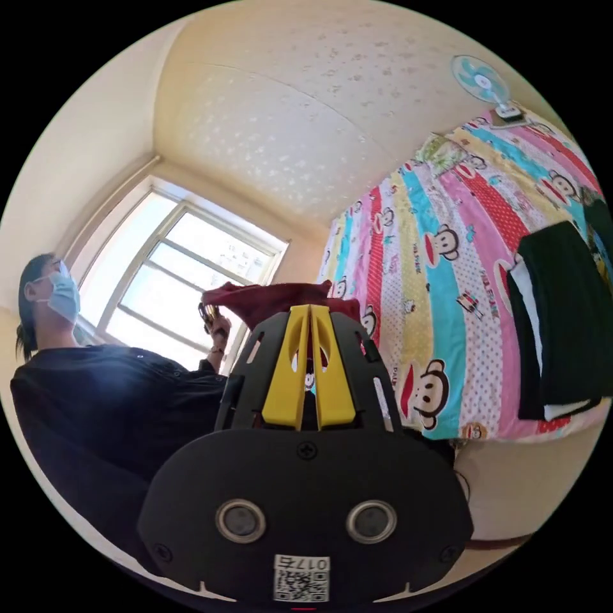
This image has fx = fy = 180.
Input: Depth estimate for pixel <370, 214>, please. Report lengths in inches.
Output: Roughly 42.5 in.
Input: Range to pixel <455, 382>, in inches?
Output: About 13.1 in from the camera.
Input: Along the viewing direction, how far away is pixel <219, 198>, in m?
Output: Roughly 1.487 m.
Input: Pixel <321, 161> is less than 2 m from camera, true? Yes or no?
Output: yes
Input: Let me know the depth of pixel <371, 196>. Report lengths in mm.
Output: Close to 1152 mm.
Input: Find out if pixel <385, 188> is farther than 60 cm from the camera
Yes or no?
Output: yes
